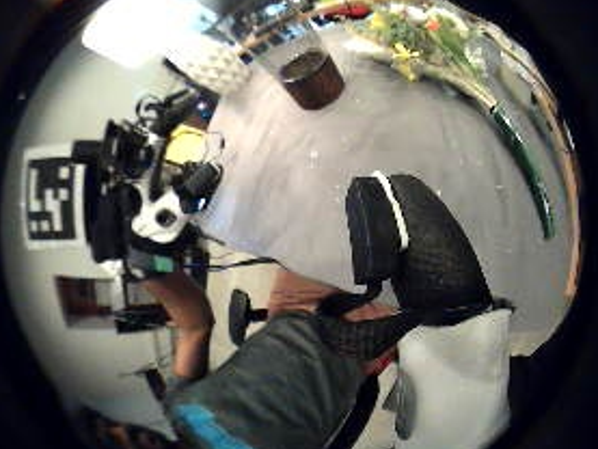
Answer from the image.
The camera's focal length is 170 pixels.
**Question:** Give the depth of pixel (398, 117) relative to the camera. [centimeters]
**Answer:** 23.4

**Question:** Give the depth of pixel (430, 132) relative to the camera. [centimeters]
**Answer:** 20.4

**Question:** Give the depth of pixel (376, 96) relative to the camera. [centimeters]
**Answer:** 25.9

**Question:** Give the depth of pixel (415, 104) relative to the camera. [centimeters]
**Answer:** 21.9

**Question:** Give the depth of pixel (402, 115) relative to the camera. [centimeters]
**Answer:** 23.0

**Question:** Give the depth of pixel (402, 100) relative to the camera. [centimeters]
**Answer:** 23.2

